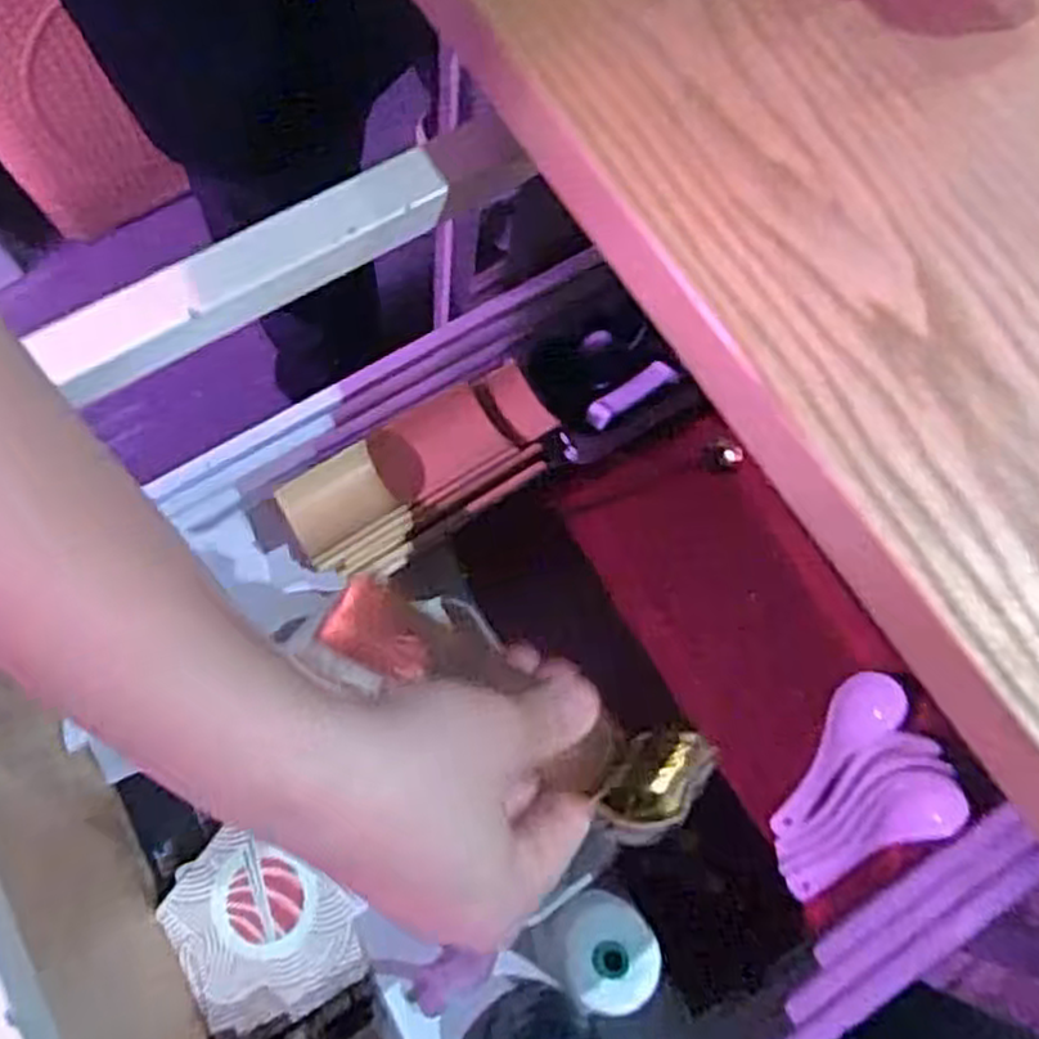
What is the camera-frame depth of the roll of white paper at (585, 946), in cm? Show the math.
Edge pixels: (554, 912), (651, 1002)
True span across the line of sight ≈ 8.2 cm
Apparent span = √((651 - 554)² + (1002 - 912)²) = 132 px
Focal length ≈ 960 px
Depth = focal length × true span / apparent span = 960 × 8.2 / 132 = 59.6 cm
